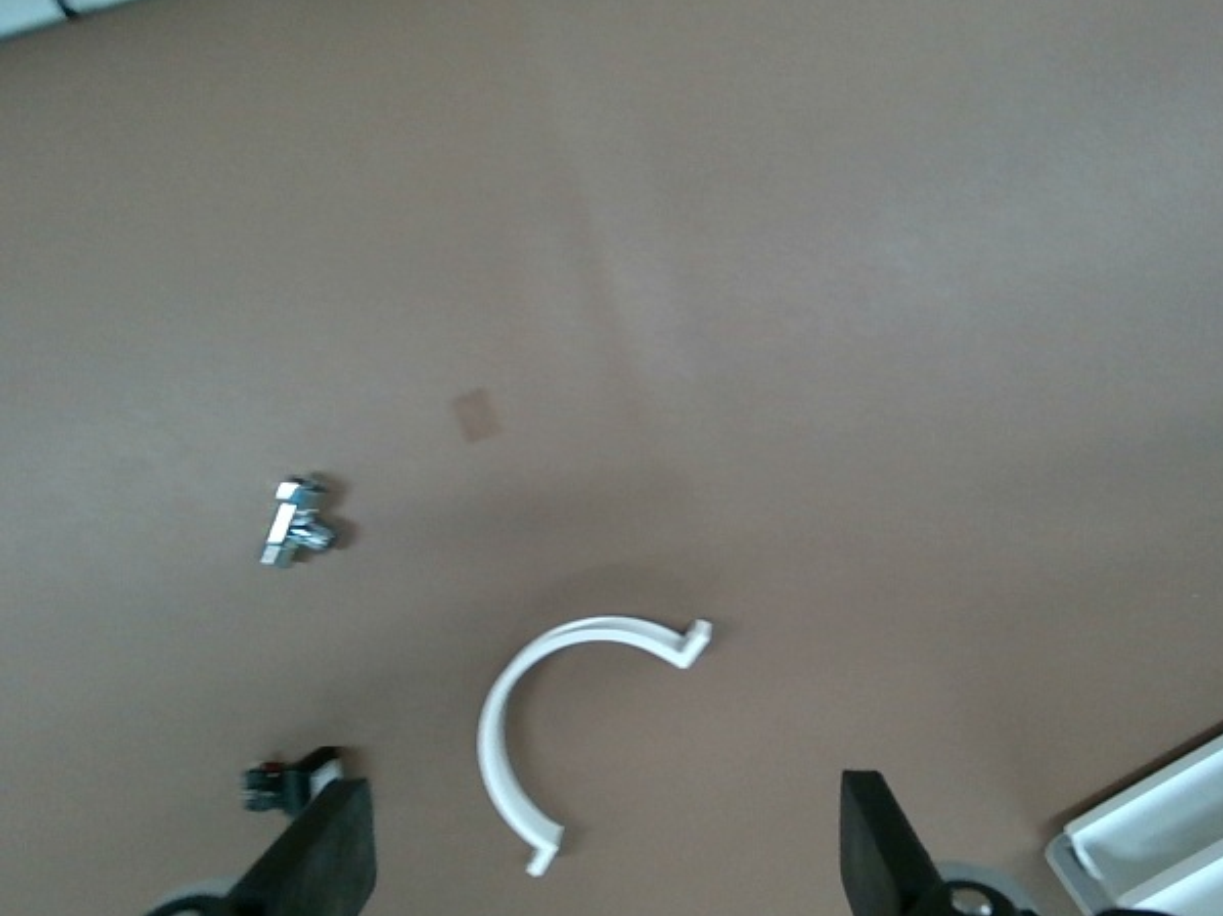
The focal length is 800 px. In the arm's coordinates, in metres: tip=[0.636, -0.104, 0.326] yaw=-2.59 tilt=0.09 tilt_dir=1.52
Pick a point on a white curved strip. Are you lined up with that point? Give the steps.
White curved strip: pixel (639, 634)
Going straight down, the gripper lands at: (671, 506)
Gap right in the picture ≈ -0.020 m
Gap up in the picture ≈ -0.075 m
Picture right, in the arm's axes = (cos(yaw), sin(yaw)) = (cos(-2.59), sin(-2.59)) = (-0.852, -0.524)
Picture up, in the arm's axes = (-sin(yaw), cos(yaw)) = (0.524, -0.852)
Move = gap right · picture right + gap up · picture up = -0.020 · (-0.852, -0.524) + (-0.075) · (0.524, -0.852) = (-0.022, 0.074) m
Target = tip + move = (0.636, -0.104) + (-0.022, 0.074) = (0.614, -0.030) m
Distance to move = √((-0.022)² + 0.074²) = 0.077 m
Lined up (within 0.02 m)? 0.077 ≥ 0.02, so no
